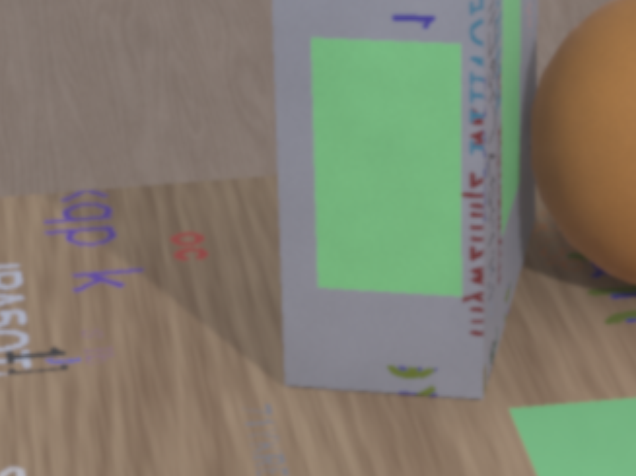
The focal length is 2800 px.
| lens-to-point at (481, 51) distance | 0.509 m |
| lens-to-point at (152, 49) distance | 2.602 m |
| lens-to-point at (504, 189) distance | 0.554 m |
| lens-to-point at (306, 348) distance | 0.541 m |
